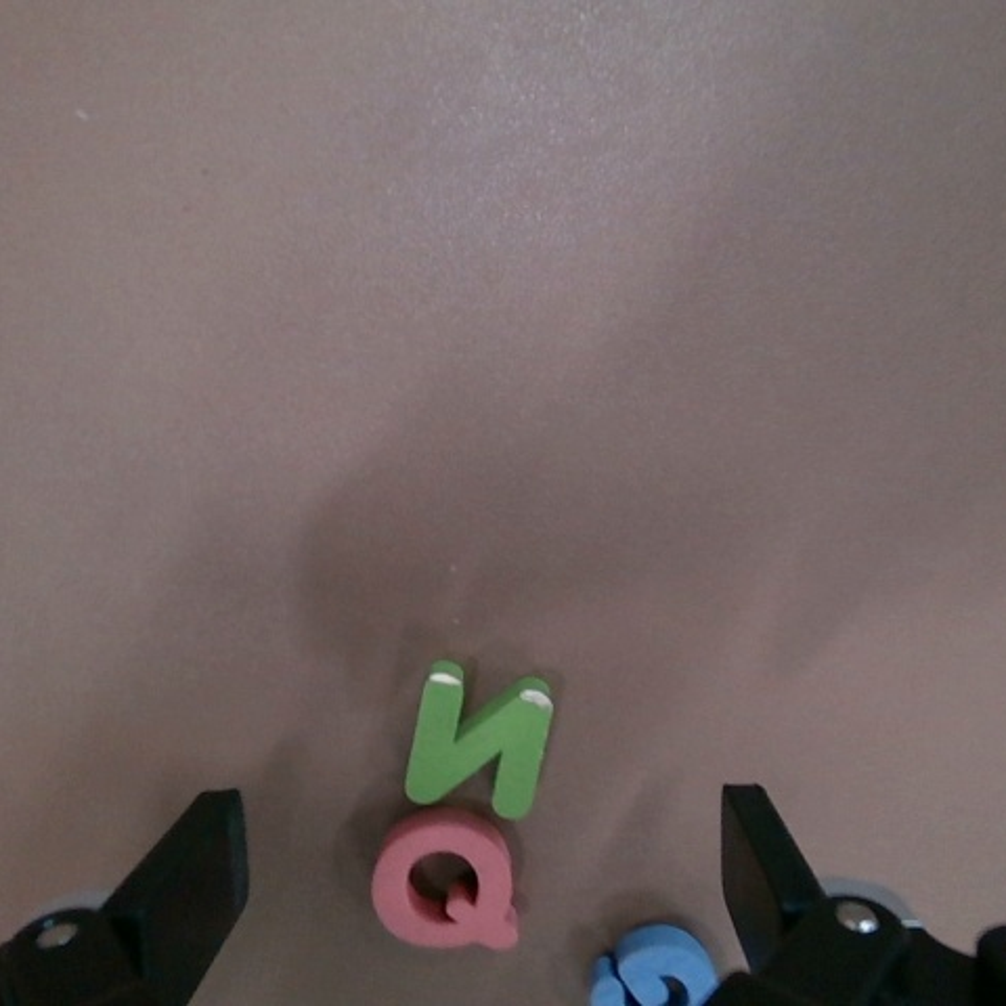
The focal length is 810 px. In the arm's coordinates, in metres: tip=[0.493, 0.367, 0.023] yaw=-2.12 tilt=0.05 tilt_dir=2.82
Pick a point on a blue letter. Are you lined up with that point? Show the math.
Blue letter: at (654, 973)
Going straight down, the gripper lands at: (487, 760)
Error right in the picture ~ 0.039 m
Error up in the picture ~ -0.058 m
Picture right, in the arm's axes = (cos(yaw), sin(yaw)) = (cos(-2.12), sin(-2.12)) = (-0.522, -0.853)
Picture up, in the arm's axes = (-sin(yaw), cos(yaw)) = (0.853, -0.522)
Move = error right * picture right + error up * picture up = 0.039 * (-0.522, -0.853) + (-0.058) * (0.853, -0.522) = (-0.070, -0.003) m
Target = tip + move = (0.493, 0.367) + (-0.070, -0.003) = (0.423, 0.364) m
Length of the move = sqrt((-0.070)**2 + (-0.003)**2) = 0.070 m
Lined up (within 0.02 m)? 0.070 >= 0.02, so no
